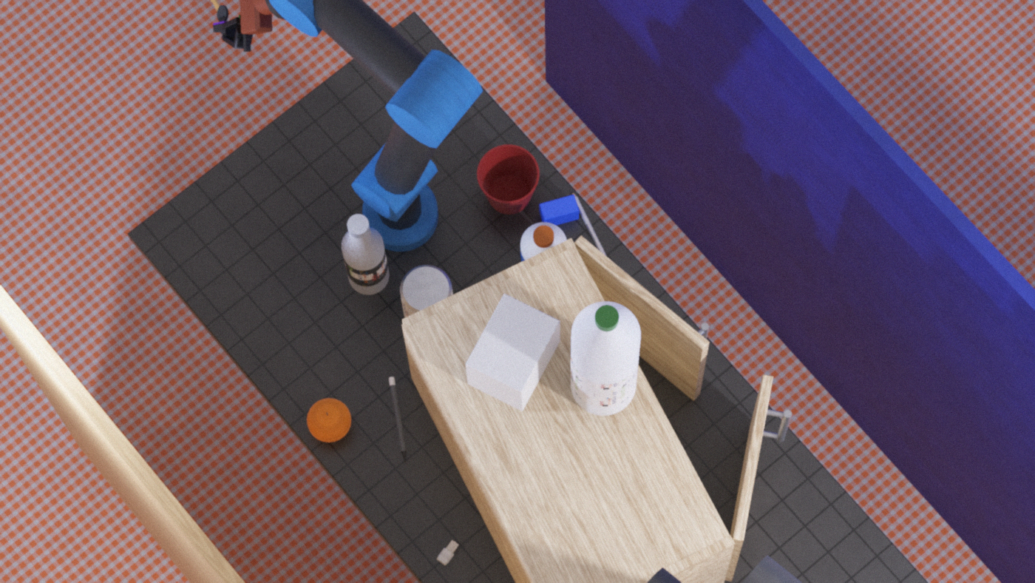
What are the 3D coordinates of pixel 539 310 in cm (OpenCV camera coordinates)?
(3.0, 2.6, 380.8)

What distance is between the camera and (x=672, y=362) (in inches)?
155.80

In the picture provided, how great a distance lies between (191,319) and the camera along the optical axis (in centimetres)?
485.8

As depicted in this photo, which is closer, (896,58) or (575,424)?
(575,424)

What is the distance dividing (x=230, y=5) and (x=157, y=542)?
986mm

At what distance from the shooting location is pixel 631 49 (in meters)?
4.42

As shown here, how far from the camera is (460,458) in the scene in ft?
12.78

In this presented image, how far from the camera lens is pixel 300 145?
4.17 meters

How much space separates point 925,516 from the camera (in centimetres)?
473.5

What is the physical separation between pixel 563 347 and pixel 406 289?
1.000 feet

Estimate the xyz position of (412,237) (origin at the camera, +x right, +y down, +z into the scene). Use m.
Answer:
(-0.152, -0.078, 4.089)

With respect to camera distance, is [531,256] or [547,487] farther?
[531,256]

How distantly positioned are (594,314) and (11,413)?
1629 mm

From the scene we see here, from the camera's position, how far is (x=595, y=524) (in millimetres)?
3717

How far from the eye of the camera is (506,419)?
12.343ft

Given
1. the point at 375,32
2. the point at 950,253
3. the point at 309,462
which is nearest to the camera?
the point at 375,32

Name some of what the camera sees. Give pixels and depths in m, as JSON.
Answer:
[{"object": "cup", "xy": [508, 177], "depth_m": 4.148}, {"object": "pen", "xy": [398, 417], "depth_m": 4.036}]

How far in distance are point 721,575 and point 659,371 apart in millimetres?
333
